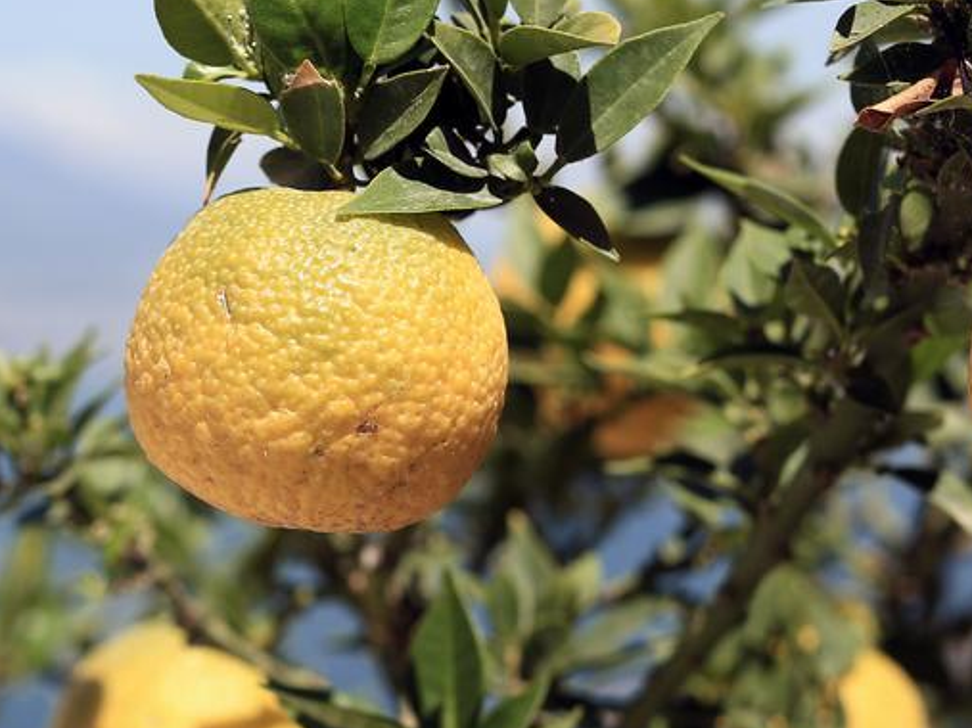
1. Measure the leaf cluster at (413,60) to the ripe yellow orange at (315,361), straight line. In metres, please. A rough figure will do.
Estimated: 0.06 m.
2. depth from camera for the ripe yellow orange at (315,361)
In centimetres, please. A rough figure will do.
Depth: 52 cm.
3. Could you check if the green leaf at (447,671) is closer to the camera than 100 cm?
yes
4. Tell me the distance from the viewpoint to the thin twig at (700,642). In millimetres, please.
The depth is 608 mm.
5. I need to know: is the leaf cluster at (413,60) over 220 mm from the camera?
yes
